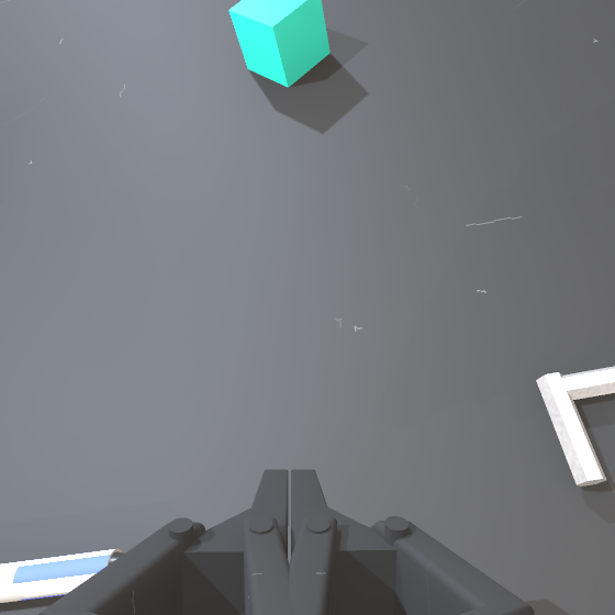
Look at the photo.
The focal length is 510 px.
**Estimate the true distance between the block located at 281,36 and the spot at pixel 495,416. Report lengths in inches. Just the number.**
7.5

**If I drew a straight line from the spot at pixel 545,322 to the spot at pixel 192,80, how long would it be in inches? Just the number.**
8.5

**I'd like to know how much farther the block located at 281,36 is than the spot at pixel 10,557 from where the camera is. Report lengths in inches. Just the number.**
2.9

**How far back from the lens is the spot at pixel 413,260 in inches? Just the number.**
7.3

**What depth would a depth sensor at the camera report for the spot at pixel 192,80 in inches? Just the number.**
10.7

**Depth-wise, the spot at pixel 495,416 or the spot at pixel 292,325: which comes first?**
spot at pixel 495,416

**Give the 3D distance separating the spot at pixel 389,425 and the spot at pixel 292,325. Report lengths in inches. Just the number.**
2.0

